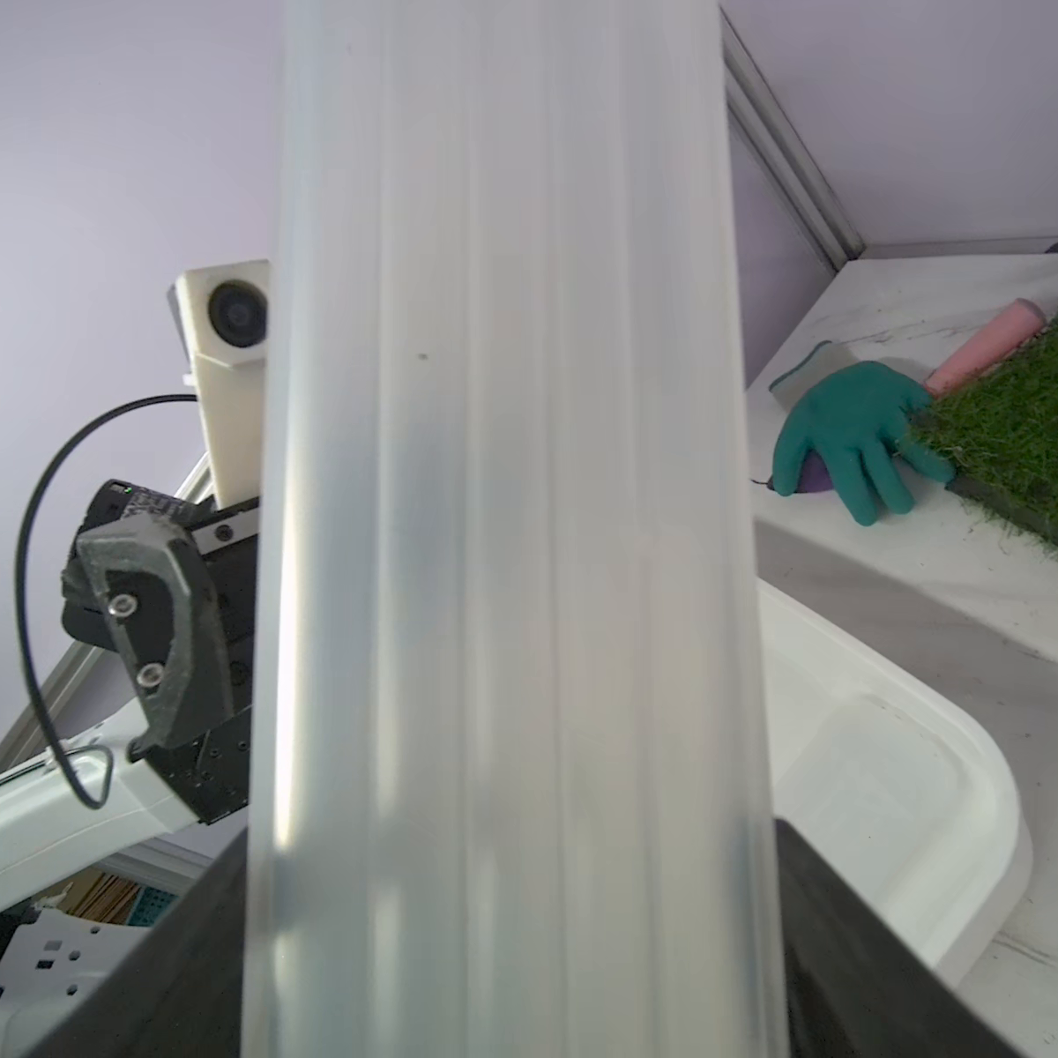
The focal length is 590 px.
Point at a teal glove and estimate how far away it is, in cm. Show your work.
Position in the image: (847, 420)
Opposite edges: (847, 507), (896, 372)
Size in pixels = √((896 − 847)² + (507 − 372)²) = 144 px
True size ≈ 11.3 cm
Distance from the camera = focal length × true size ÷ size in pixels = 590 × 11.3 ÷ 144 = 46.3 cm
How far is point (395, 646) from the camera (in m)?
0.078
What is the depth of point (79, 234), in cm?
51.6
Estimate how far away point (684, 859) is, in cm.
7.6
